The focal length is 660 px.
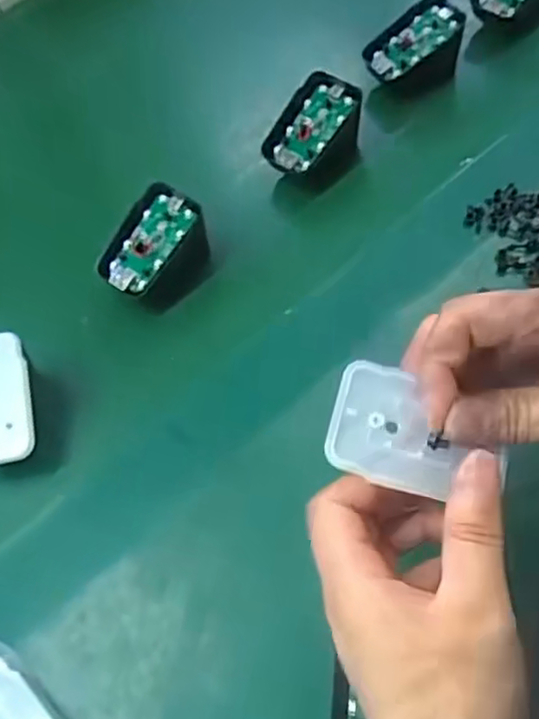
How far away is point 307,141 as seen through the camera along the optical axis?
1.495ft

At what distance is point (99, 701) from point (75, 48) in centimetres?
58.1

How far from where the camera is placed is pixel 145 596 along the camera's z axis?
329 mm

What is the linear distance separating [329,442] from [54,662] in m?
0.18

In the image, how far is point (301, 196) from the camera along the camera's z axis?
0.46 metres

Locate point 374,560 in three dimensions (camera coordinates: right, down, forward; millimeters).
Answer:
(36, 69, 211)

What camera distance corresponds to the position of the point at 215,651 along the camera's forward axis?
0.32 metres

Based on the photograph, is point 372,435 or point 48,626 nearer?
point 372,435

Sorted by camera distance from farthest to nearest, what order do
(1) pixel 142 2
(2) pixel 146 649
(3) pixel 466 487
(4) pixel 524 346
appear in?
(1) pixel 142 2
(2) pixel 146 649
(4) pixel 524 346
(3) pixel 466 487

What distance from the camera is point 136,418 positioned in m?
0.38

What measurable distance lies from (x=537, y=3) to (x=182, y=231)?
33.7cm

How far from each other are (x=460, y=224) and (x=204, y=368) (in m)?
0.19

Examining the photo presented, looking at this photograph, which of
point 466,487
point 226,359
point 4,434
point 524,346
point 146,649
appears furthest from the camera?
point 226,359

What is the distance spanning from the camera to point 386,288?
16.21 inches

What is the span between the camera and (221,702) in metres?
0.30

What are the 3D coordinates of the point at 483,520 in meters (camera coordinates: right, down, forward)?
(0.071, 0.054, 0.205)

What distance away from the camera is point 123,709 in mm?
296

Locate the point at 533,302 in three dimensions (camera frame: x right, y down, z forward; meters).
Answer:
(0.095, -0.019, 0.230)

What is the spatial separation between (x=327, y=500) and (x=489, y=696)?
0.09 m

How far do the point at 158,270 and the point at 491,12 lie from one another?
330mm

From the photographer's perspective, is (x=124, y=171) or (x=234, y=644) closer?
(x=234, y=644)

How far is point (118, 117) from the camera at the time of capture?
733 mm

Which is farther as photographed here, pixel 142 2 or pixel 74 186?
pixel 74 186
